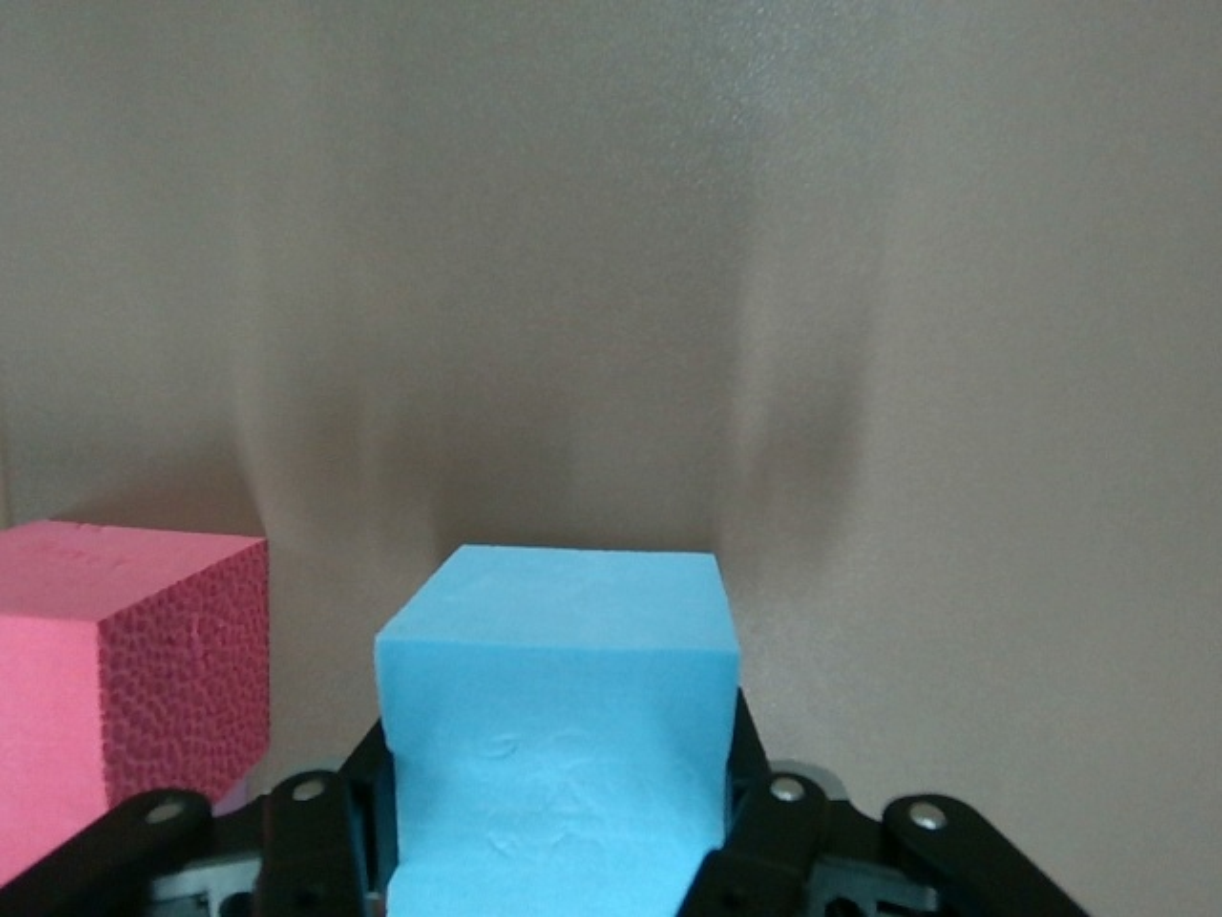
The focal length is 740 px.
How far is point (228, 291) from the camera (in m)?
0.180
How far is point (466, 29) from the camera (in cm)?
16.7
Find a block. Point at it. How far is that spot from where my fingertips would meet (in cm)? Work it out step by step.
Where the fingertips would meet: at (570, 746), depth ≈ 16.4 cm
Block: at (558, 686), depth ≈ 12.1 cm
Forward = object depth − fingertip depth = 12.1 − 16.4 = -4.3 cm
Right of the fingertips ≈ 0.1 cm
Down from the fingertips ≈ -2.6 cm
Distance = √(forward² + right² + down²) = √((-4.3)² + 0.1² + (-2.6)²) = 5.0 cm
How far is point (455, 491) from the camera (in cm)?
18.4
